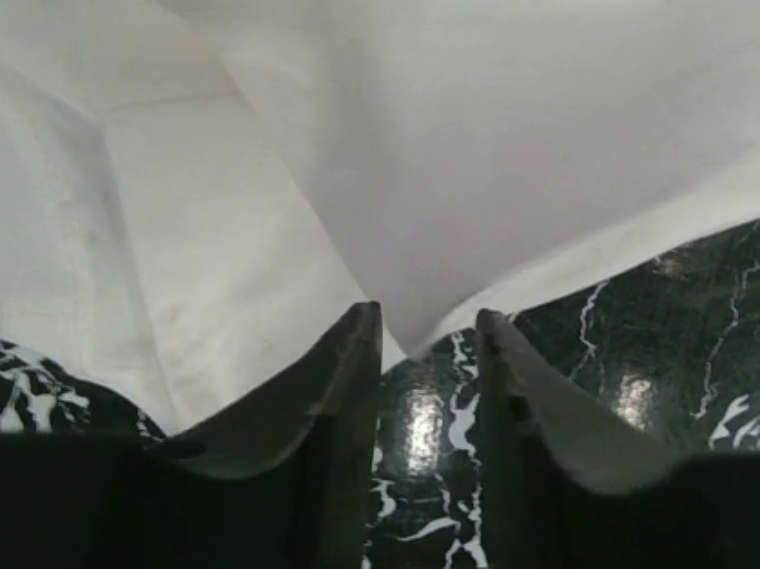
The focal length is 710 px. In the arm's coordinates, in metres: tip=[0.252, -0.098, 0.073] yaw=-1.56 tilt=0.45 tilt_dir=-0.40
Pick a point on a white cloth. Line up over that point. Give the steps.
White cloth: at (243, 64)
Going straight down, the gripper lands at: (398, 228)
Gap right in the picture ~ -0.036 m
Gap up in the picture ~ 0.044 m
Picture right, in the arm's axes = (cos(yaw), sin(yaw)) = (cos(-1.56), sin(-1.56)) = (0.011, -1.000)
Picture up, in the arm's axes = (-sin(yaw), cos(yaw)) = (1.000, 0.011)
Move = gap right * picture right + gap up * picture up = -0.036 * (0.011, -1.000) + 0.044 * (1.000, 0.011) = (0.044, 0.036) m
Target = tip + move = (0.252, -0.098) + (0.044, 0.036) = (0.296, -0.062) m
Distance to move = sqrt(0.044**2 + 0.036**2) = 0.057 m
Lined up already (within 0.02 m)? 0.057 >= 0.02, so no
